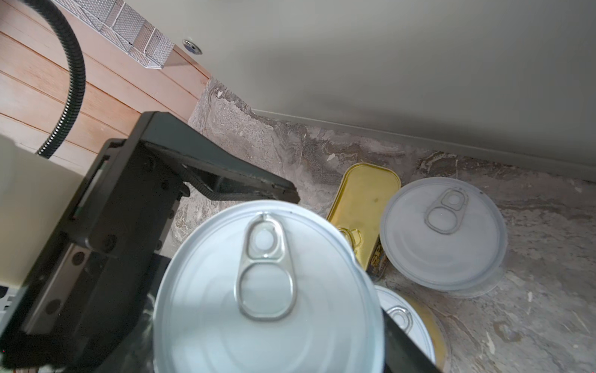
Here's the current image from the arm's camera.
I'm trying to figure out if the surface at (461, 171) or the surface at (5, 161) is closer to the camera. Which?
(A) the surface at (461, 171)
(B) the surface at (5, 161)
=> B
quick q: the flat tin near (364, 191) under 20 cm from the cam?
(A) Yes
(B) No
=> B
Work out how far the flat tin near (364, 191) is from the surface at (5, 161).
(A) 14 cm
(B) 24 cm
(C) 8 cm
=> B
